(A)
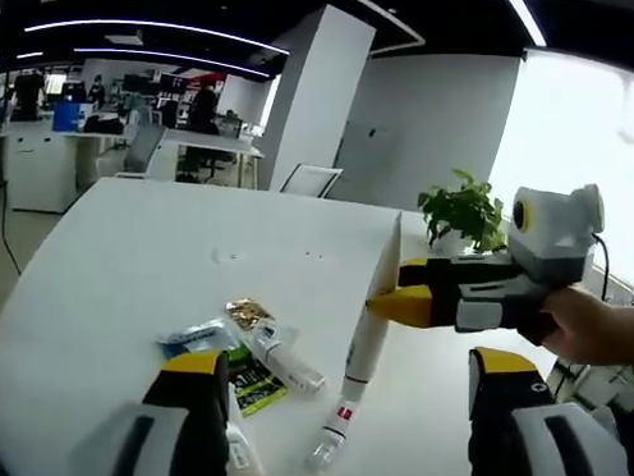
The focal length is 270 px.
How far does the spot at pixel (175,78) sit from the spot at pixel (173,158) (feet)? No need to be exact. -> 10 feet
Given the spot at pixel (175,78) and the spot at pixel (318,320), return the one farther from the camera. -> the spot at pixel (175,78)
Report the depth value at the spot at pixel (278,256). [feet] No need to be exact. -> 2 feet
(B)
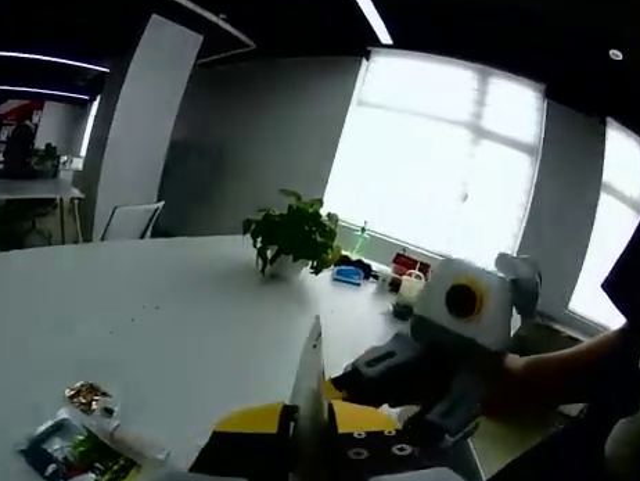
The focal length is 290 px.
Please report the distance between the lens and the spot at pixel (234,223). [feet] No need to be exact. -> 10 feet
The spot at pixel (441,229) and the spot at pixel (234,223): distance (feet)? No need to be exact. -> 7 feet
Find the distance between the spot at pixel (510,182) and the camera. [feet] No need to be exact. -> 7 feet
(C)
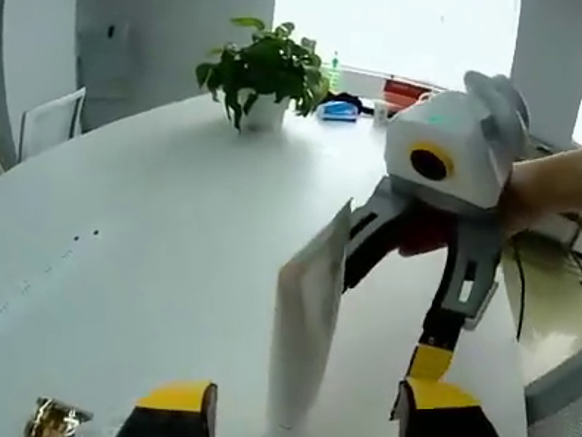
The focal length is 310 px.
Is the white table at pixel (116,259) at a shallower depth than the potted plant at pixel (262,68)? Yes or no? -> yes
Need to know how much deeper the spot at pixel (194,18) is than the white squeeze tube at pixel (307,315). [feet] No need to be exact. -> 7 feet
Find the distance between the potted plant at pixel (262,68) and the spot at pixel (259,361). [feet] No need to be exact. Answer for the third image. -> 2 feet
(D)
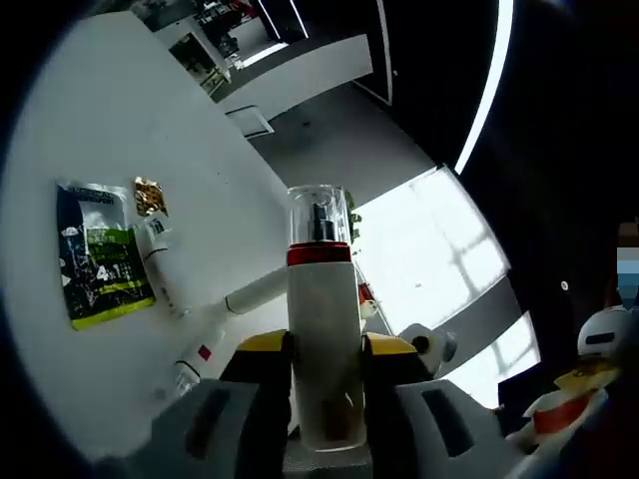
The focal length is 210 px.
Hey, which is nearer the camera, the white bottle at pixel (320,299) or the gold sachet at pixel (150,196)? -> the white bottle
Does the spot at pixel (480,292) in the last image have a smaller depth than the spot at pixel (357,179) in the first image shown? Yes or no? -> yes
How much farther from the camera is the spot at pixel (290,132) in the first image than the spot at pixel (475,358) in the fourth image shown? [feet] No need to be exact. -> 3 feet
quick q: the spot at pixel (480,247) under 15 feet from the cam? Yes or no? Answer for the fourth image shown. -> yes
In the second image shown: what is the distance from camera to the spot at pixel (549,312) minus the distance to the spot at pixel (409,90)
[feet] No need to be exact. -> -2 feet
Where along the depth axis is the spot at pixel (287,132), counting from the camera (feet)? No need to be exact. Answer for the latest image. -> 10 feet
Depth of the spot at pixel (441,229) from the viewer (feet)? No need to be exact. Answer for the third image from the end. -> 8 feet
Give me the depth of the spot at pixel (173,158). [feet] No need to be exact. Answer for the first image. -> 7 feet
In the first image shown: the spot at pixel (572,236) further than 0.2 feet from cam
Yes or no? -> yes
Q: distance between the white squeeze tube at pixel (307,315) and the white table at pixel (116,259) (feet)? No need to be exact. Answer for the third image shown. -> 1 foot
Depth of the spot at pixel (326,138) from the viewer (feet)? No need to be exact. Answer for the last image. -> 10 feet
